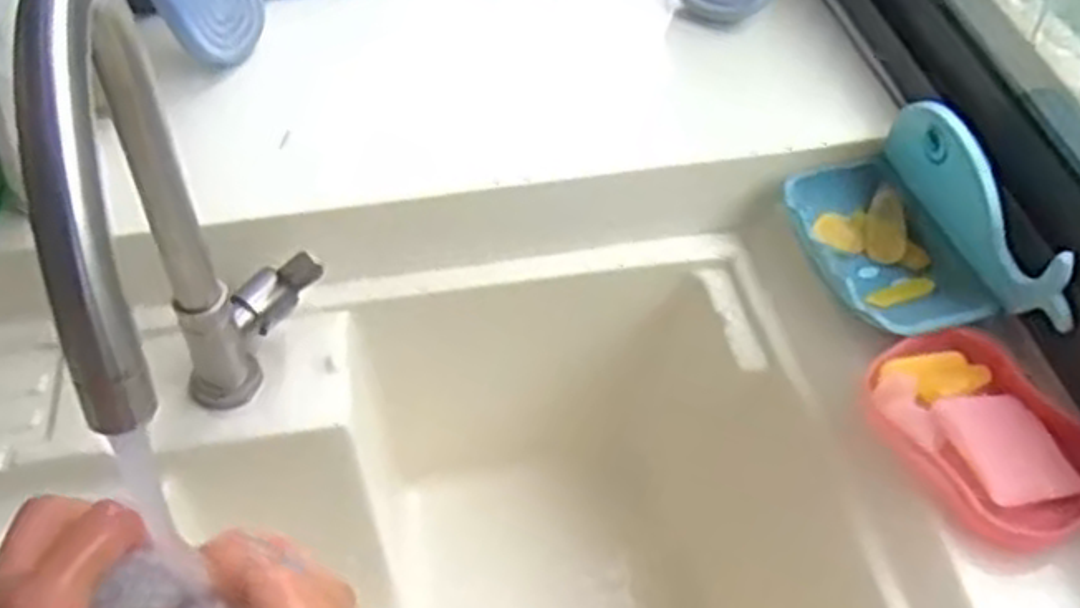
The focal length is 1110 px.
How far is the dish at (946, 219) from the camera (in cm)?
60.6
